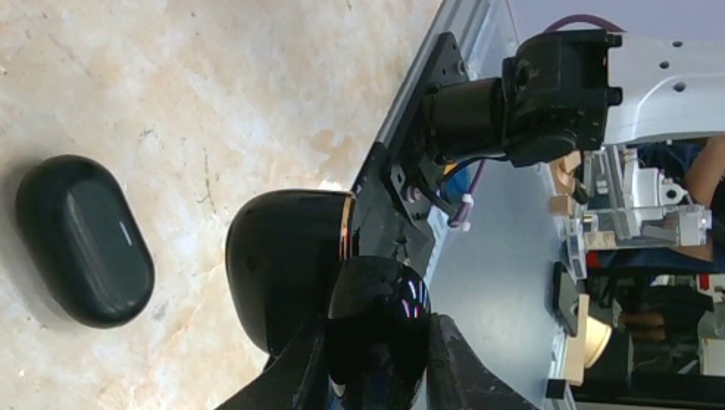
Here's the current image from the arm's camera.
How much distance separates the camera from pixel column 262, row 38? (Unit: centimetres) Answer in JSON.
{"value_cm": 36.2}
How much distance separates the camera from pixel column 343, row 221? (Unit: centimetres) Answer in JSON.
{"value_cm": 14.0}
How much distance separates the camera from pixel column 697, row 328? (Unit: centimetres) Answer in JSON.
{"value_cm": 423.5}
How much distance separates the camera from pixel column 344, row 52? (Unit: centimetres) Answer in JSON.
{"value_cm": 44.1}
How much distance separates the camera from pixel column 677, row 229? (Unit: centimetres) Answer in JSON.
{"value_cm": 100.1}
